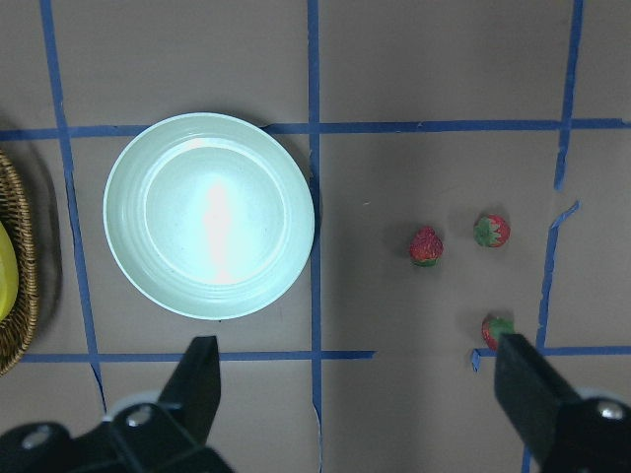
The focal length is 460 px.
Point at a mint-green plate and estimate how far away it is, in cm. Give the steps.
Location: (209, 206)
Opposite edges: (132, 141), (284, 292)
Span in the image = √((284 - 132)² + (292 - 141)²) = 214 px
Physical span ≈ 19.8 cm
Depth = focal length · physical span / span in the image = 460 · 19.8 / 214 = 42.6 cm
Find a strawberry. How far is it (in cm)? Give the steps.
Location: (426, 246)
Opposite edges: (418, 264), (434, 232)
Span in the image = √((434 - 418)² + (264 - 232)²) = 36 px
Physical span ≈ 3.6 cm
Depth = focal length · physical span / span in the image = 460 · 3.6 / 36 = 46.0 cm
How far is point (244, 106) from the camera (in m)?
0.431
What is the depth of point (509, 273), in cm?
47.3
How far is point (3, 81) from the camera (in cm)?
42.3
